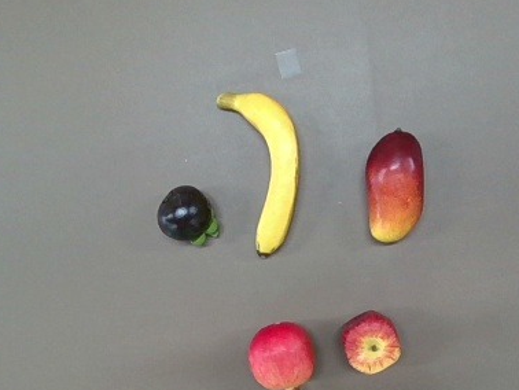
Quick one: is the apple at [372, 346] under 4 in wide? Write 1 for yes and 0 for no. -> 1
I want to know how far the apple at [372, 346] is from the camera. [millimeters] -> 583 mm
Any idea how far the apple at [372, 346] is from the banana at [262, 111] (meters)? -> 0.287 m
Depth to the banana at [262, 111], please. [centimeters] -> 59.3 cm
